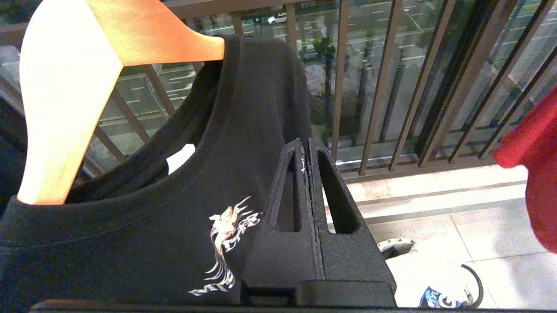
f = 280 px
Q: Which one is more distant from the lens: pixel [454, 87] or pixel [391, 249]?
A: pixel [391, 249]
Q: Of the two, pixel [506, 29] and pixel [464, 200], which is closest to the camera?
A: pixel [506, 29]
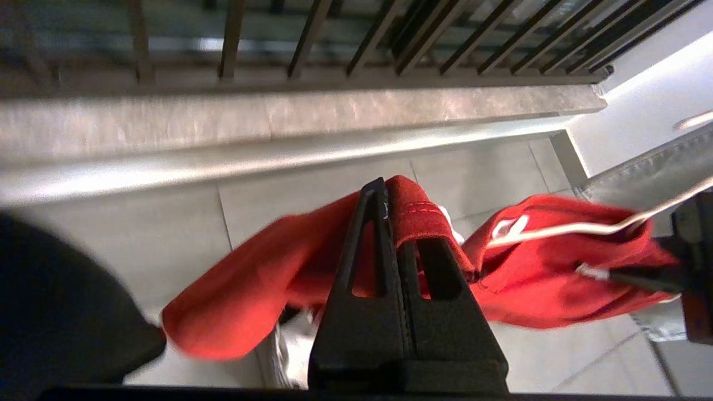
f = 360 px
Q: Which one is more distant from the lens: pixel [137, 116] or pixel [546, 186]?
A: pixel [546, 186]
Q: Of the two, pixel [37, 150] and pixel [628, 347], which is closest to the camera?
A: pixel [37, 150]
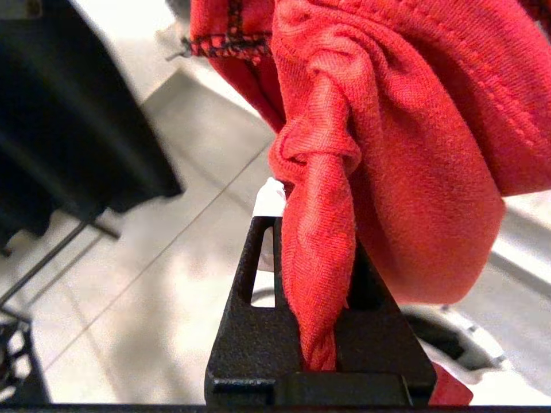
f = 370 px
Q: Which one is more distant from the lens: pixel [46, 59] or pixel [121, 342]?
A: pixel [121, 342]
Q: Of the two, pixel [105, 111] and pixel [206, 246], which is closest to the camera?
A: pixel [105, 111]
